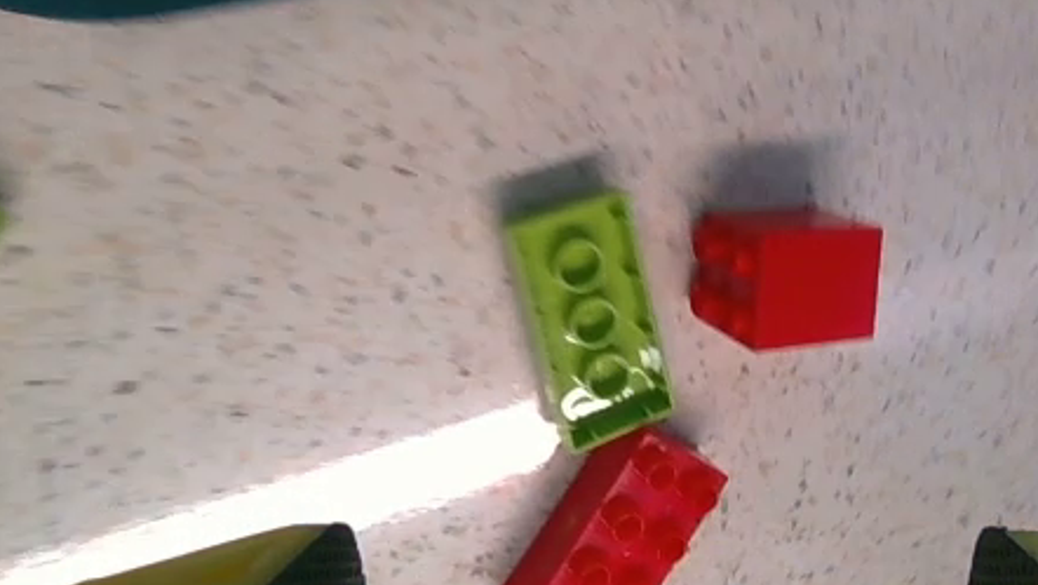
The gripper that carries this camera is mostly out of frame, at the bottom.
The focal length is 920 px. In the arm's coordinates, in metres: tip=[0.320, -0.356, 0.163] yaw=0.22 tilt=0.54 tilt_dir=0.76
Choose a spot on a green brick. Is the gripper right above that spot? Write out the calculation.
Green brick: pixel (576, 261)
Going straight down, the gripper lands at: (390, 271)
Gap right in the image: about 0.045 m
Gap up in the image: about 0.000 m
Image right, in the arm's axes = (cos(yaw), sin(yaw)) = (cos(0.22), sin(0.22)) = (0.976, 0.218)
Image up, in the arm's axes = (-sin(yaw), cos(yaw)) = (-0.218, 0.976)
Move = gap right * image right + gap up * image up = 0.045 * (0.976, 0.218) + 0.000 * (-0.218, 0.976) = (0.044, 0.010) m
New position = tip + move = (0.320, -0.356) + (0.044, 0.010) = (0.364, -0.346) m
Length of the move = sqrt(0.044^2 + 0.010^2) = 0.045 m
Lined up (within 0.02 m)? 0.045 >= 0.02, so no
